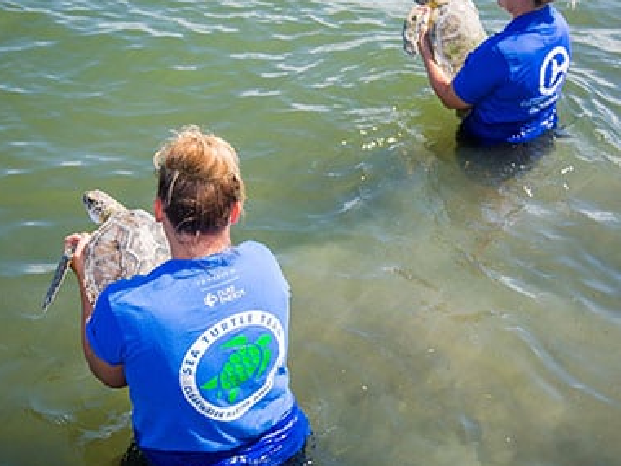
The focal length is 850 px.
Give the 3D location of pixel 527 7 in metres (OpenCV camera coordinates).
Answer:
(1.55, -1.62, 6.04)

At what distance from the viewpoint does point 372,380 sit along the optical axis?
4.78 meters

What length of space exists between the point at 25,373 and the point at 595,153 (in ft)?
15.6

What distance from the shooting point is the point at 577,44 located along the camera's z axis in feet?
28.8

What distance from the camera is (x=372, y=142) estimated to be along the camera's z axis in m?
7.10

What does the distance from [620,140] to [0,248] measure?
507 centimetres

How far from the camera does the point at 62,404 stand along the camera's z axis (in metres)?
4.65

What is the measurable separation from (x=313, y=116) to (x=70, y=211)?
2.29 m

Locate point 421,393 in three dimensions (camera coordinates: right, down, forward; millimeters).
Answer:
(616, 891, 4677)

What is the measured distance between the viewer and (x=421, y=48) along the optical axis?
6.70m

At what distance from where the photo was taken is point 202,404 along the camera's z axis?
344 cm

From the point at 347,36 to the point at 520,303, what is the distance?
13.3 feet

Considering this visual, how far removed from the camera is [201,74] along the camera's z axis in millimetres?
7756

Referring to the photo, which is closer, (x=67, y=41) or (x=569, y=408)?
(x=569, y=408)

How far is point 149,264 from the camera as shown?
4149 mm

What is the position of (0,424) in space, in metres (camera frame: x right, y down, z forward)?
(-1.65, 1.02, 4.53)

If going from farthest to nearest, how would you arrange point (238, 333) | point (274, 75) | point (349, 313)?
point (274, 75), point (349, 313), point (238, 333)

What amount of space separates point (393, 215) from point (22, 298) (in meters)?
2.66

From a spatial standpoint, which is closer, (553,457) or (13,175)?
(553,457)

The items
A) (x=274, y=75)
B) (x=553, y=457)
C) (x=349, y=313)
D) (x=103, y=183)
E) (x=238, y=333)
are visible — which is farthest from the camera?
(x=274, y=75)

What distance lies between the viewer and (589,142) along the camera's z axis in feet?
23.4

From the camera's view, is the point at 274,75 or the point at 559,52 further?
the point at 274,75

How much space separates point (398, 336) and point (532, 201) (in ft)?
6.36
